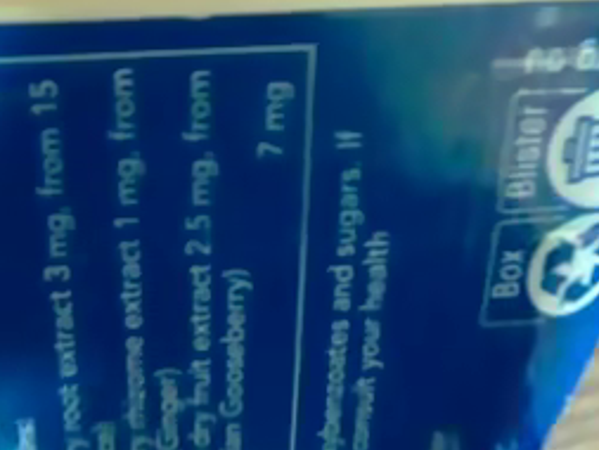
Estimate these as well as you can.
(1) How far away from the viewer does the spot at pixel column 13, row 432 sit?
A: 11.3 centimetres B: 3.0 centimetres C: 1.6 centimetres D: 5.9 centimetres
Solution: D
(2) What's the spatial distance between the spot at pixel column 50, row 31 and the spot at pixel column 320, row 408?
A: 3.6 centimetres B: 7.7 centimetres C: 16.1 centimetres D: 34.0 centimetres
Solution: A
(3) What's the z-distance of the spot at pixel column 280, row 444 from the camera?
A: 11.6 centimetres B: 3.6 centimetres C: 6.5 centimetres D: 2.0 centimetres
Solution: C
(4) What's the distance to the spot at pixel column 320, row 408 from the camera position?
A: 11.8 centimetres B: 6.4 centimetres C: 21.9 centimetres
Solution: B
